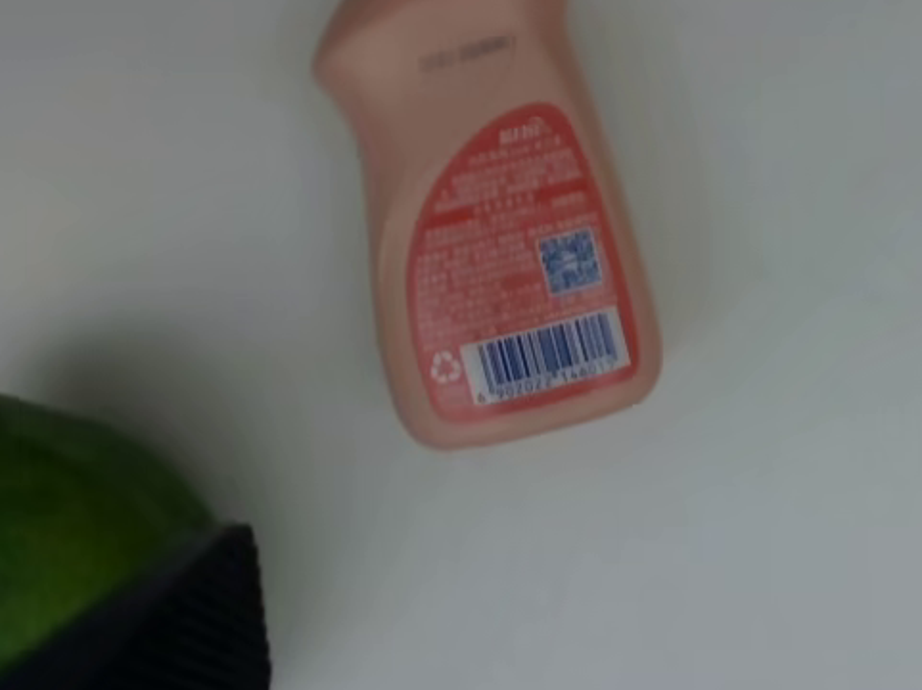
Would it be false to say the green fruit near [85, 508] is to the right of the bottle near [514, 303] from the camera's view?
Yes
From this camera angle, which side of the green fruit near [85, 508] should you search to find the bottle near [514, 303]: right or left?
Right
